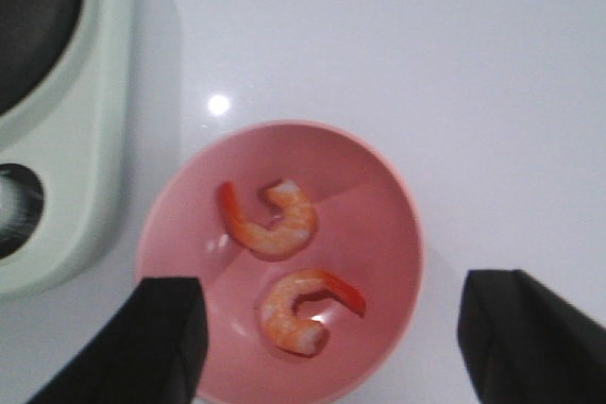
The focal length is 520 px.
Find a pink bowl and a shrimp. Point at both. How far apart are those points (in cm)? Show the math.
Pink bowl: pixel (367, 240), depth ≈ 27.2 cm
Shrimp: pixel (303, 336), depth ≈ 26.8 cm
Offset in the image plane ≈ 5.8 cm
Depth offset = 27.2 - 26.8 = 0.4 cm
Total distance = √(offset in the image plane² + depth offset²) = √(5.8² + 0.4²) = 5.8 cm
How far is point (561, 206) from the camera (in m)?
0.29
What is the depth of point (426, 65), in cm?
32.7
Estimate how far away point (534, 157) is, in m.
0.30
